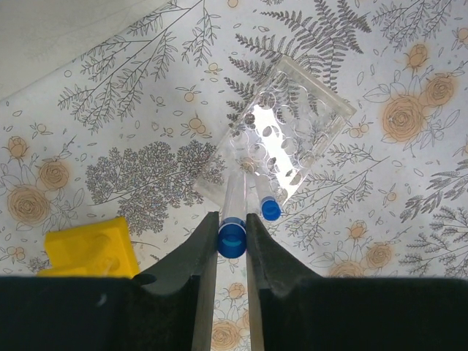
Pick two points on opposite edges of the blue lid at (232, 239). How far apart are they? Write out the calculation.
Real size ≈ 1.4 cm
Edges: (232, 223), (232, 257)
Size in pixels = 257 - 223 = 34 px
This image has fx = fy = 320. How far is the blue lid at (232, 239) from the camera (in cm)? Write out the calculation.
Depth = focal length × real size / size in pixels = 320 × 1.4 / 34 = 13.2 cm
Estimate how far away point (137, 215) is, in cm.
30.5
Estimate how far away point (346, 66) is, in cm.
28.4
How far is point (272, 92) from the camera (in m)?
0.286
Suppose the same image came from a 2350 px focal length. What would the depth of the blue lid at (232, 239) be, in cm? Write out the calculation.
Depth = focal length × real size / size in pixels = 2350 × 1.4 / 34 = 96.8 cm
